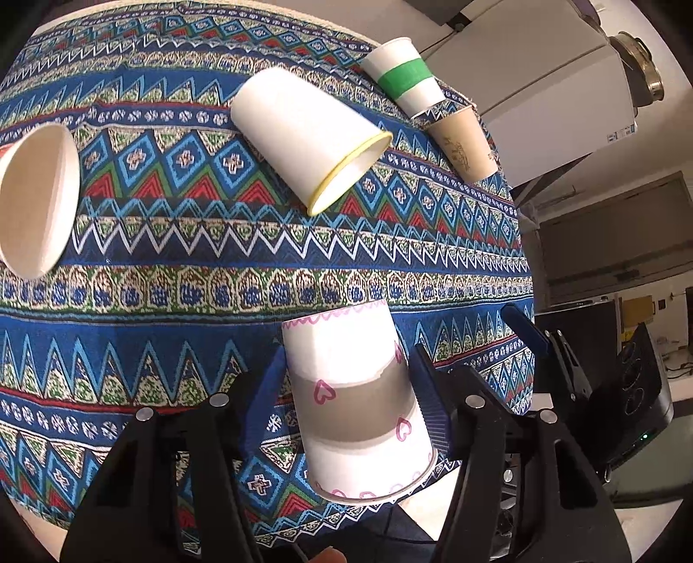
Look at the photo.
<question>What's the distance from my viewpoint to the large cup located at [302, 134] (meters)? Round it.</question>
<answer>Its depth is about 0.12 meters.</answer>
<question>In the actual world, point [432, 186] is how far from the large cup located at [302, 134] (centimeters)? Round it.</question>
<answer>Around 18 centimeters, point to point.</answer>
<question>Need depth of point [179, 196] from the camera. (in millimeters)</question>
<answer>Looks like 135 millimeters.</answer>
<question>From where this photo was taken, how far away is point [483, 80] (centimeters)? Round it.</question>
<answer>59 centimeters, roughly.</answer>
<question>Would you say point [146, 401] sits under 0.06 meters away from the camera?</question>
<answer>No.</answer>
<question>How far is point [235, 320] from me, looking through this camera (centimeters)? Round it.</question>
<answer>14 centimeters, roughly.</answer>
